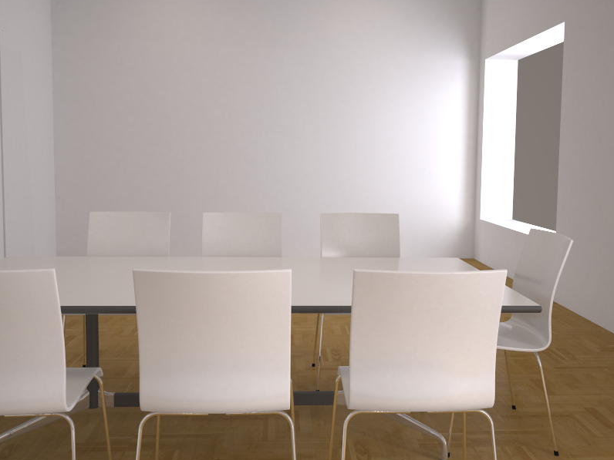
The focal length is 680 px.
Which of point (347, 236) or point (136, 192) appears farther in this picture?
point (136, 192)

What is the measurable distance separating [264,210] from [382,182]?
4.95 ft

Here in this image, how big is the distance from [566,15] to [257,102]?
3812 millimetres

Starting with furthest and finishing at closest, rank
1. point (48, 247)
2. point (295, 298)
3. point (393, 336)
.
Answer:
1. point (48, 247)
2. point (295, 298)
3. point (393, 336)

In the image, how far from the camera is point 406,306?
2.09m

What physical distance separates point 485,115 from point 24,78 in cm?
526

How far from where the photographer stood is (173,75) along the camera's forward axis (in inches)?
325

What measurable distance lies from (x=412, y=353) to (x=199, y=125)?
21.7 feet

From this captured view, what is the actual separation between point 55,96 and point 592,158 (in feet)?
20.0

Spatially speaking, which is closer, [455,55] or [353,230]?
[353,230]

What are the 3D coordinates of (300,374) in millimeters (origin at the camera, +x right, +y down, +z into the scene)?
(-38, 840, 4007)

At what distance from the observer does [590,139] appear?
535cm

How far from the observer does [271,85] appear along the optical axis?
8313 mm

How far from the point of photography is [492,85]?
322 inches

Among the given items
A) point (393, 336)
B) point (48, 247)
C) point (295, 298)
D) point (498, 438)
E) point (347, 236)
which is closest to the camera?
point (393, 336)

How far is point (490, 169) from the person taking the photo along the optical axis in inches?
326

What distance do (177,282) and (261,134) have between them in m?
6.48

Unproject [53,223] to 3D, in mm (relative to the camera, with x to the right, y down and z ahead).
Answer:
(-3064, -86, 8329)

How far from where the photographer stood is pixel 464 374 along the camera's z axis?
2181 mm

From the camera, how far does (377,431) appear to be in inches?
125

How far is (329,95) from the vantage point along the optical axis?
8.35 metres

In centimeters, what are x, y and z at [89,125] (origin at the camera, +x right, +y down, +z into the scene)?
(-262, -127, 828)

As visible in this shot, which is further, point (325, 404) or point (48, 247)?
point (48, 247)
